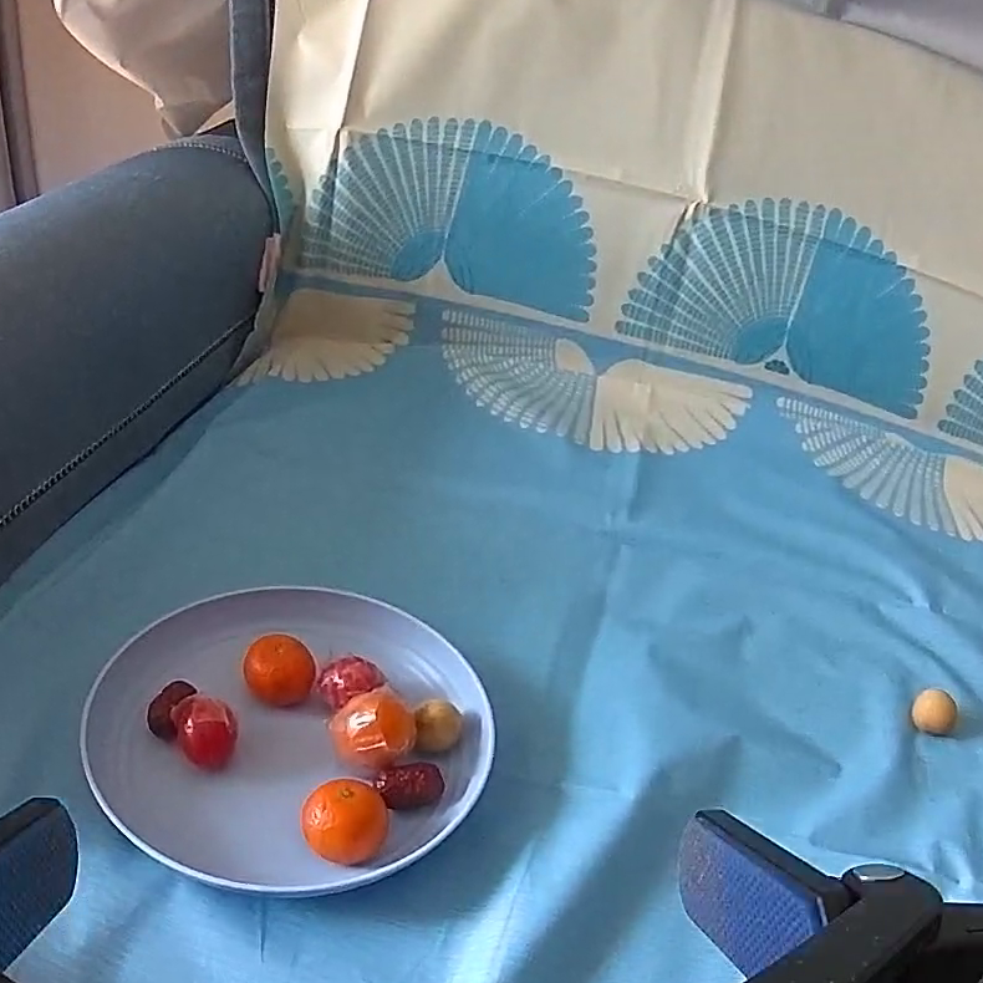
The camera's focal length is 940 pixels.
Verify: width of the plate seen at (224,829) > 8.6 cm?
[A] Yes [B] No
A
how far away is the small orange fruit seen at (341,818) from the camera in this shot
[A] 40 cm [B] 65 cm
A
Please report the distance between the lens and the plate seen at (224,829).
[A] 41 cm [B] 82 cm [C] 58 cm
A
